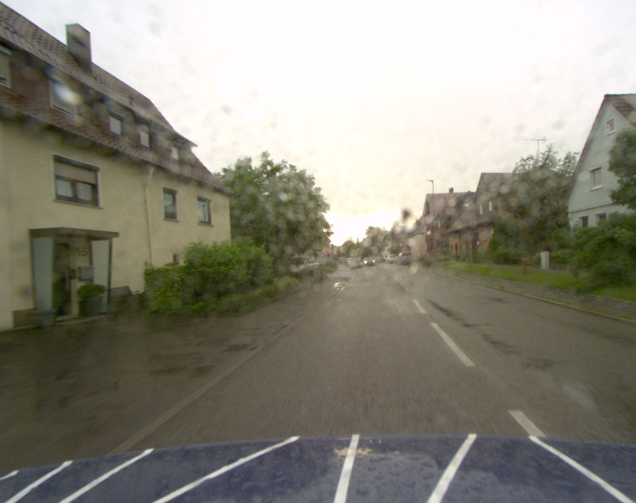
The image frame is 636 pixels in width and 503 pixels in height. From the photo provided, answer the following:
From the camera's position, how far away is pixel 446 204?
168 feet

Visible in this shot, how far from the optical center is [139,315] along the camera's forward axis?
12248 millimetres

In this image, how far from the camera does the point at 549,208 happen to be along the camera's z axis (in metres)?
25.0

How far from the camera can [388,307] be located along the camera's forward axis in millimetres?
11214

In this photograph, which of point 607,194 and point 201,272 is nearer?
point 201,272

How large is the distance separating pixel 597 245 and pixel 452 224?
43014 millimetres

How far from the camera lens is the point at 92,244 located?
10719mm

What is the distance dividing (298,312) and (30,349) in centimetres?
625

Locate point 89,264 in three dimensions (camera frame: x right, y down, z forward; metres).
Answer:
(-6.44, 0.40, 10.77)

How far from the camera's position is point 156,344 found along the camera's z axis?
765 cm

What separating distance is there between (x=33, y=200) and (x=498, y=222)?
102ft

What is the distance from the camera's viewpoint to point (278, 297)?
14005mm

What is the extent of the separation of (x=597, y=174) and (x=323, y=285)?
17.2 meters

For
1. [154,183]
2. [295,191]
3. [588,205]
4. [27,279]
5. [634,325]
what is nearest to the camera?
[634,325]

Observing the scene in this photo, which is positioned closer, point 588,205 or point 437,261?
point 588,205

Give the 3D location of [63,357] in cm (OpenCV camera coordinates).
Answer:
(-458, 195, 685)

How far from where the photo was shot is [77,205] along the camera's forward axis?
10815 millimetres

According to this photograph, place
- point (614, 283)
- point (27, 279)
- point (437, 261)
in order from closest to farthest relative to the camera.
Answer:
point (614, 283) < point (27, 279) < point (437, 261)

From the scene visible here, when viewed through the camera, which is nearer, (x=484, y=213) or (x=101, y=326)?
(x=101, y=326)

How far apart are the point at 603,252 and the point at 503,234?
75.3 feet

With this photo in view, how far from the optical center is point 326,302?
13284 millimetres

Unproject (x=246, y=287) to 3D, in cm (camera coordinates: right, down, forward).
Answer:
(-257, 136, 1332)

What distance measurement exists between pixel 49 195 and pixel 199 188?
6.82m
